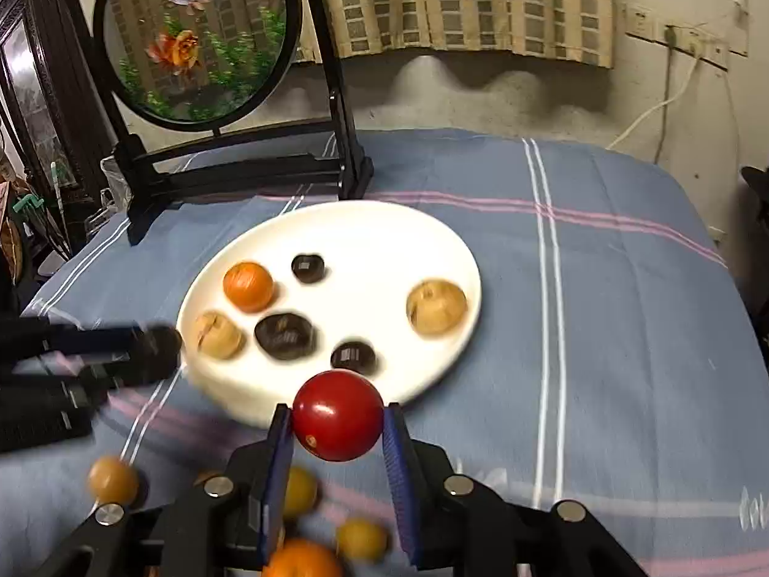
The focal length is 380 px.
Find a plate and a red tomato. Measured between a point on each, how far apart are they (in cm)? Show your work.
Plate: at (375, 231), depth ≈ 36.8 cm
Red tomato: at (337, 414), depth ≈ 11.5 cm
Offset in the image plane ≈ 12.3 cm
Depth offset = 36.8 - 11.5 = 25.3 cm
Total distance = √(offset in the image plane² + depth offset²) = √(12.3² + 25.3²) = 28.1 cm
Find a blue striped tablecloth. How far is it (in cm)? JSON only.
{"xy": [620, 286], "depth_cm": 26.0}
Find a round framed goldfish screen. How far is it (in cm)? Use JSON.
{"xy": [192, 23], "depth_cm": 31.5}
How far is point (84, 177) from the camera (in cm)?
125.0
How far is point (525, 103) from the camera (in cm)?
79.3
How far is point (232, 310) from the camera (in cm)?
34.3
